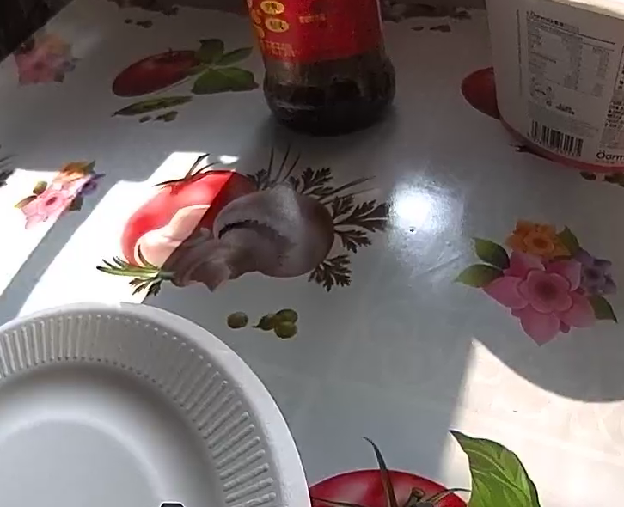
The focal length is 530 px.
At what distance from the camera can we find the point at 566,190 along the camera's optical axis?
8.34 inches

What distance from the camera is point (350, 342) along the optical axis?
0.173 metres

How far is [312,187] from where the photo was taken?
23.3 centimetres

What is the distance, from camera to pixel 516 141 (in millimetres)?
239

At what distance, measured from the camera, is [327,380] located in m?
0.165

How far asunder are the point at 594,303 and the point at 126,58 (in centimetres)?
37.2

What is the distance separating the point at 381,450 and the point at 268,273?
0.271 ft

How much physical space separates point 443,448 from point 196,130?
0.217 meters

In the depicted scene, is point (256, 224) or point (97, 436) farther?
point (256, 224)

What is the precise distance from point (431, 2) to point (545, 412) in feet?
1.098

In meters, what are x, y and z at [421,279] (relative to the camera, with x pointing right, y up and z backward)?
(0.039, -0.009, -0.188)

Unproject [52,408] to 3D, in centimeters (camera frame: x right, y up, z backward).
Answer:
(-9.2, -5.1, -16.6)

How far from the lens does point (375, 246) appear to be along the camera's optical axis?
0.663 ft

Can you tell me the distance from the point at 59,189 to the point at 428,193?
7.82 inches

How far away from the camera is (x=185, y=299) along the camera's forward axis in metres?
0.199

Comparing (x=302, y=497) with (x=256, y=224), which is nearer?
(x=302, y=497)

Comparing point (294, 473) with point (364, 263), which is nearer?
point (294, 473)

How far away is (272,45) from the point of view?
0.232 meters

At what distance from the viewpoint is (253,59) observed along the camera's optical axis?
13.52 inches

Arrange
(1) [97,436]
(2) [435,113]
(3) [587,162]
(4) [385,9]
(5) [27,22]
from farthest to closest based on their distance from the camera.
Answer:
(5) [27,22] > (4) [385,9] > (2) [435,113] > (3) [587,162] > (1) [97,436]

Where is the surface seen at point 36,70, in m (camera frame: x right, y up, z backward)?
(-0.211, 0.158, -0.364)

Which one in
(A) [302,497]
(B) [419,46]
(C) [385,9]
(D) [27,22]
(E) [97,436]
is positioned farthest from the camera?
(D) [27,22]

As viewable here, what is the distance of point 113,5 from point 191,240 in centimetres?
32.0
